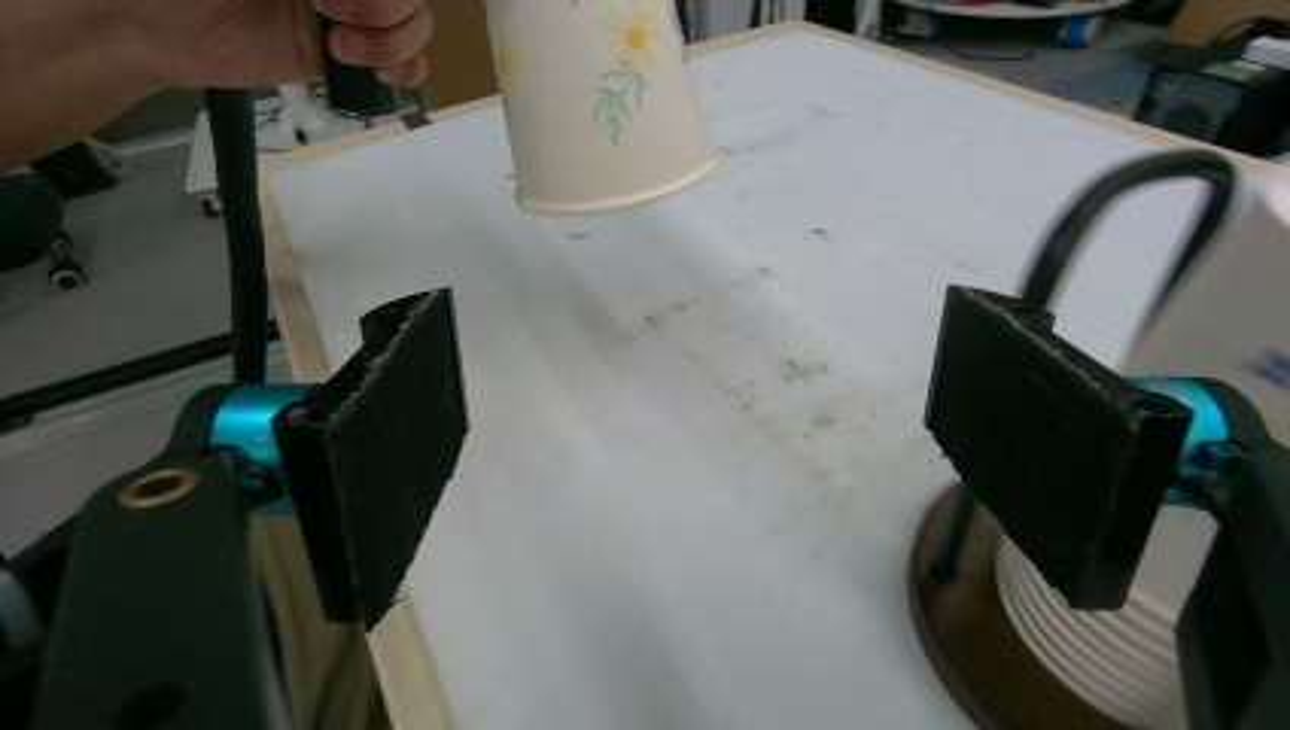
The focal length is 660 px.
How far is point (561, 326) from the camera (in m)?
0.320
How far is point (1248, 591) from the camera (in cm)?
6.2
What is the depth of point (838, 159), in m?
0.434
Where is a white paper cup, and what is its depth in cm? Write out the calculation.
Location: (610, 147)
Edge pixels: (506, 112), (692, 81)
Apparent size = sqrt((692 - 506)^2 + (112 - 81)^2) = 189 px
True size ≈ 5.8 cm
Distance from the camera = focal length * true size / apparent size = 660 * 5.8 / 189 = 20.3 cm
